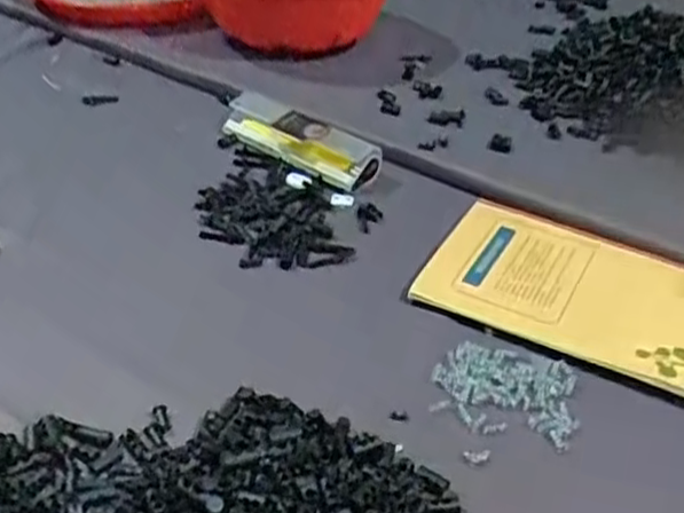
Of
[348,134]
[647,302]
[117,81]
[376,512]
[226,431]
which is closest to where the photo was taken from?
[376,512]

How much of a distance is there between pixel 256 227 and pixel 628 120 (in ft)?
1.321

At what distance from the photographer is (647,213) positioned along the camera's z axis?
2.991 ft

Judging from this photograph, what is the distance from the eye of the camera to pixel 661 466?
475mm

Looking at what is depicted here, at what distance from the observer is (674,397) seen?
494 mm

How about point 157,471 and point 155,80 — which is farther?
point 155,80

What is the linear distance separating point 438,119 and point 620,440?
15.47 inches

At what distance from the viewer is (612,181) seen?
0.835 meters

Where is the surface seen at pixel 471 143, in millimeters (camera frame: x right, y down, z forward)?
(120, -105, 740)

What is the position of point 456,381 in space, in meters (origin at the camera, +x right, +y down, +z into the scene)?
(0.071, 0.078, 0.497)

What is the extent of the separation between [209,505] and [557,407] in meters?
0.222

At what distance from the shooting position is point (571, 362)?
1.681 feet

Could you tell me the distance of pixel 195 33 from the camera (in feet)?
2.833

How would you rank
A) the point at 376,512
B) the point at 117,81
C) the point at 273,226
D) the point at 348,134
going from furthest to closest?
1. the point at 117,81
2. the point at 348,134
3. the point at 273,226
4. the point at 376,512

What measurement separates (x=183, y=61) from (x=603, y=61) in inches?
18.11

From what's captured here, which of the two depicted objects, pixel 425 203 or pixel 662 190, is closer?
pixel 425 203

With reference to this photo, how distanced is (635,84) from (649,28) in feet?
0.323

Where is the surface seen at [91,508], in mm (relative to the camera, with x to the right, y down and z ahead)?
(-127, 128, 404)

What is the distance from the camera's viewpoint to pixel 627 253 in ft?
1.946

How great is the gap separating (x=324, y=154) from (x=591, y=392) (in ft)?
1.035

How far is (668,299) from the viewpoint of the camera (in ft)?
1.838

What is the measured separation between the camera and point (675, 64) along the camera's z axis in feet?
2.693
